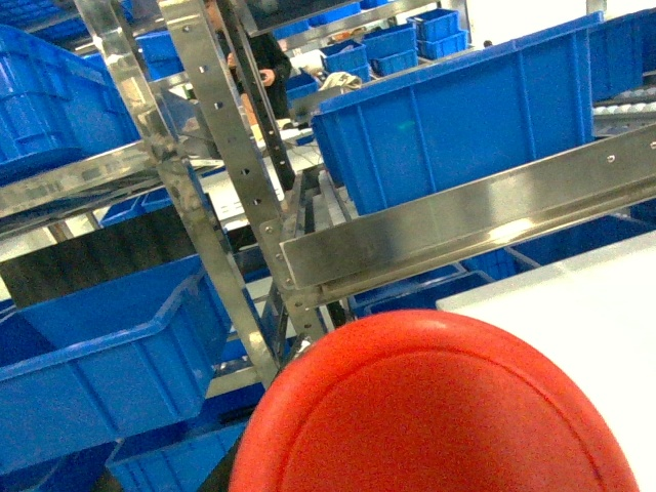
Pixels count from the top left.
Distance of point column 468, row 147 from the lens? The camera is 51.5 centimeters from point column 468, row 147.
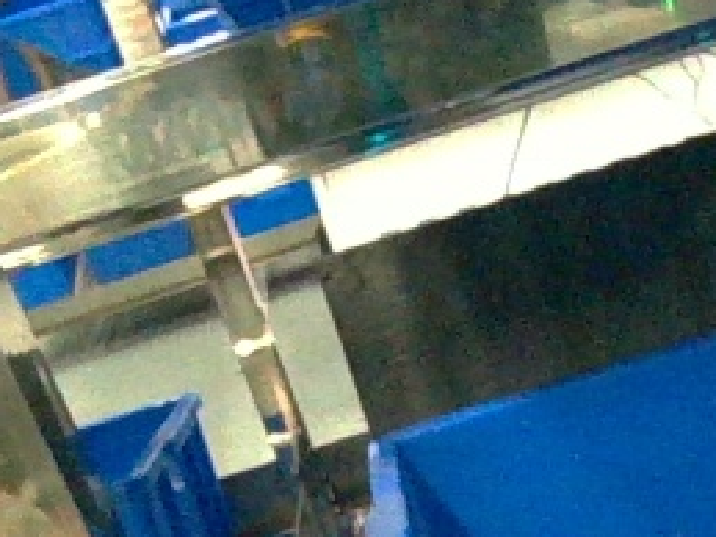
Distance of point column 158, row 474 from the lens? The camera is 90.2 centimeters from point column 158, row 474.
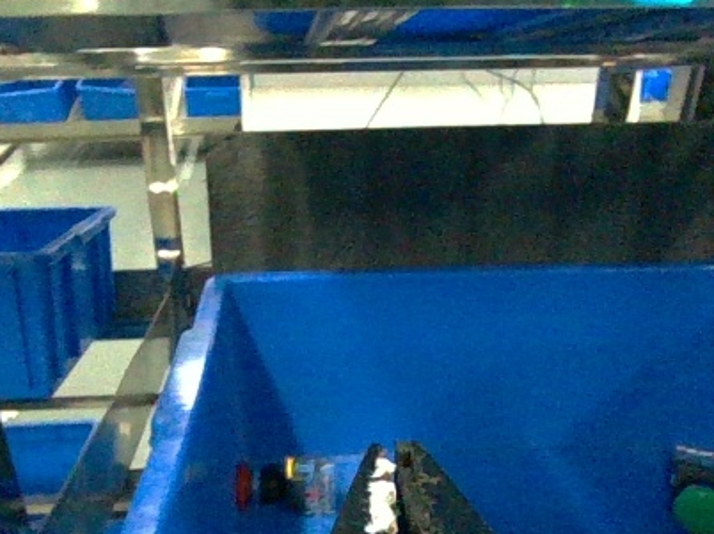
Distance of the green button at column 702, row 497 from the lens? The camera is 51.3 centimeters from the green button at column 702, row 497.
